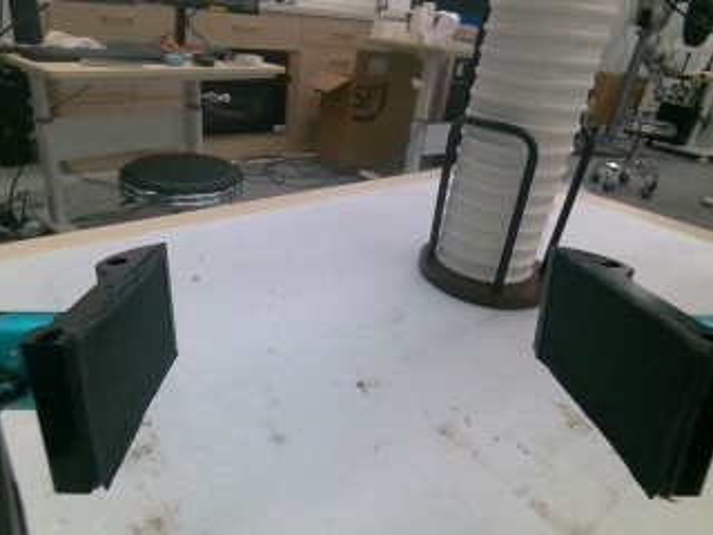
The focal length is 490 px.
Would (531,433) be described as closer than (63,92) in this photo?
Yes

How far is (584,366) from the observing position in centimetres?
9.3

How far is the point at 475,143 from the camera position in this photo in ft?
1.148

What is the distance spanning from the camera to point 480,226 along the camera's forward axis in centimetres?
36.2

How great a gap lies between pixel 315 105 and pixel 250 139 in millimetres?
473

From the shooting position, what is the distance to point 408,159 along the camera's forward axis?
7.950 feet

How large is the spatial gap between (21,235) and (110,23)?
1.038 metres

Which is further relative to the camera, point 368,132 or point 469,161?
point 368,132

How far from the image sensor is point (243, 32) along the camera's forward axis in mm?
2487

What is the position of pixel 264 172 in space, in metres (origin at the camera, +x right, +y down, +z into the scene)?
(-0.510, -0.520, 2.618)

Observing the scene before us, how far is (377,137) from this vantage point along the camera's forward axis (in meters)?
2.727

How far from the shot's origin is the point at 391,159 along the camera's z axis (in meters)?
2.833

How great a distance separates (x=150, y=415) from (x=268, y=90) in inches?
108.19

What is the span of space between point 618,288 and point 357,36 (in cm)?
316.4

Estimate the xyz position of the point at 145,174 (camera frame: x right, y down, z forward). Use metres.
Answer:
(-0.525, -0.231, 1.161)

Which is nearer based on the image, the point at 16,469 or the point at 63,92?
the point at 16,469

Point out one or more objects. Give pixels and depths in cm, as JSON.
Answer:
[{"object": "cardboard box", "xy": [364, 105], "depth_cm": 260.2}]

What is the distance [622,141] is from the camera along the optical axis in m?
3.842
